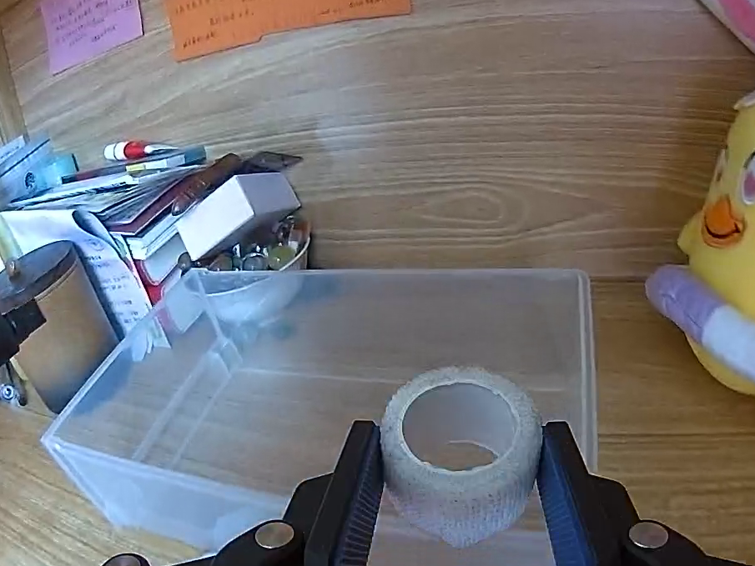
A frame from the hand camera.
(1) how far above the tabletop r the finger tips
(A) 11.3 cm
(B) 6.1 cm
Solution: A
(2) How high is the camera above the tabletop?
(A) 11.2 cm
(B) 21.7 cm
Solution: B
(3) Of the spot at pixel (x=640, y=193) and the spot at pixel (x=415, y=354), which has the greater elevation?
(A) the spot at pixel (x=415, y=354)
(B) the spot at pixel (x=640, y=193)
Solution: B
